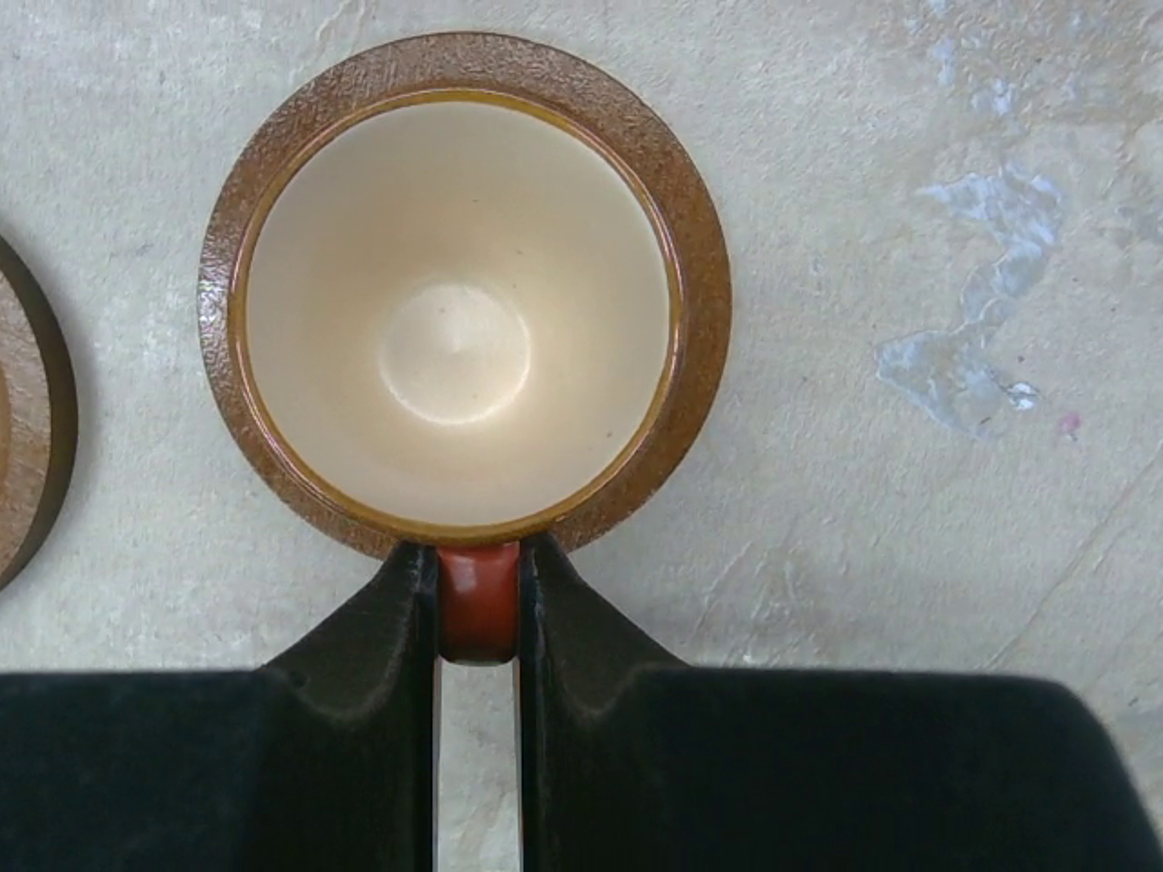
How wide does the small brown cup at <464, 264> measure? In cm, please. 11.1
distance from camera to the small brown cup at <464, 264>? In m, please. 0.115
